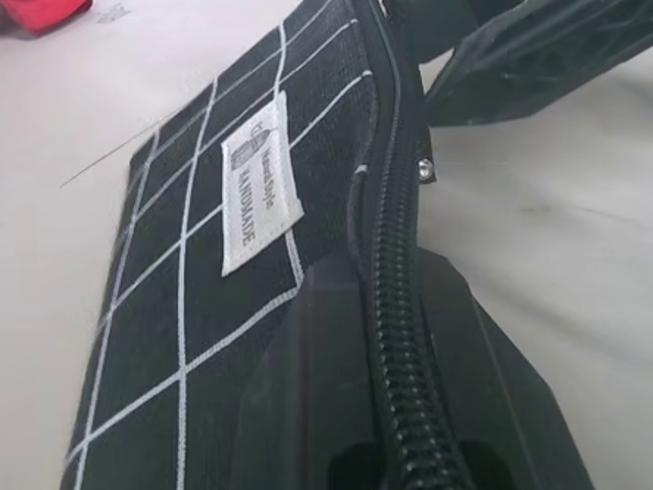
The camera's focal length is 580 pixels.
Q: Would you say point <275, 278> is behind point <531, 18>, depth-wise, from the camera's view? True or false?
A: false
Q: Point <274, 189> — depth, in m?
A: It's about 0.140 m away.
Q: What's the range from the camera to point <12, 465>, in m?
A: 0.154 m, roughly.
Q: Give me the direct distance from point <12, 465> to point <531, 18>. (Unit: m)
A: Roughly 0.183 m.
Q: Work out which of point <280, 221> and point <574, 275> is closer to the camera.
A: Point <280, 221>, it seems.
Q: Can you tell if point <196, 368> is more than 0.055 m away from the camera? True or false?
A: true
